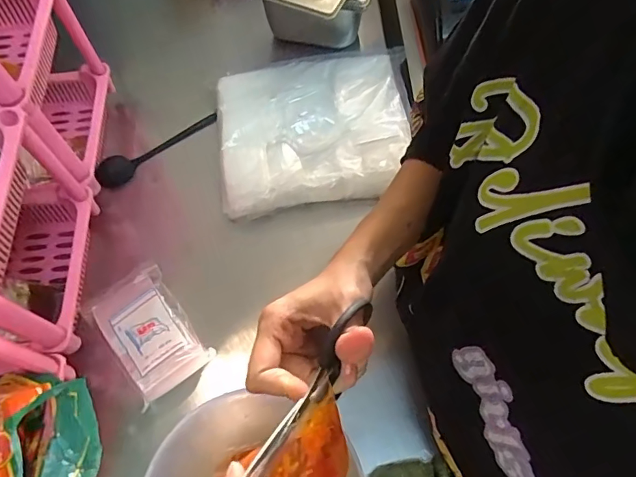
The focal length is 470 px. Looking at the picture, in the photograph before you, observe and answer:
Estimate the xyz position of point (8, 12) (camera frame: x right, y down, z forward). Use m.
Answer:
(-0.377, -0.275, 0.564)

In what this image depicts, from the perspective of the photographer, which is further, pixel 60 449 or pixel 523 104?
pixel 60 449

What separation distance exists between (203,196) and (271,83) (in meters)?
0.191

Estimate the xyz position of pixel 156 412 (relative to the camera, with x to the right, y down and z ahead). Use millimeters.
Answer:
(-173, 187, 503)

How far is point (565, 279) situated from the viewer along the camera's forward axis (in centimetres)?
25.2

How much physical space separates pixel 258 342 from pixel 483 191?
166mm

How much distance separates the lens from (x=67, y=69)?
0.666 metres

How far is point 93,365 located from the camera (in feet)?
1.783

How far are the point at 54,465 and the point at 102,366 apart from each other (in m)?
0.150

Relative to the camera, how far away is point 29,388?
417 millimetres

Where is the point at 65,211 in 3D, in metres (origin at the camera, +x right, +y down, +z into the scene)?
(-0.324, -0.035, 0.598)

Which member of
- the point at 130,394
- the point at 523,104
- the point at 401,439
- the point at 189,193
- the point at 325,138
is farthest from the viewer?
the point at 189,193

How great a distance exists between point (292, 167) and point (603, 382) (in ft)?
1.419

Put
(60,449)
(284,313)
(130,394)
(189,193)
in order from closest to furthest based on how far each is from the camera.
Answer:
(284,313) < (60,449) < (130,394) < (189,193)

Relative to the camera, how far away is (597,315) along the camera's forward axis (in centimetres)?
24.3

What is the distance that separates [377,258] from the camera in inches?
13.68

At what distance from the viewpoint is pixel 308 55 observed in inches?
27.42

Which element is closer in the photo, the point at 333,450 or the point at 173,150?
the point at 333,450

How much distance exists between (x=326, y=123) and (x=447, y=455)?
1.360 ft

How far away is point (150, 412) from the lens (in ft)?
1.651

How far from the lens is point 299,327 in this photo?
0.981 feet

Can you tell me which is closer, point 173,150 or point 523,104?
point 523,104

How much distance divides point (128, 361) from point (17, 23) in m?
0.444
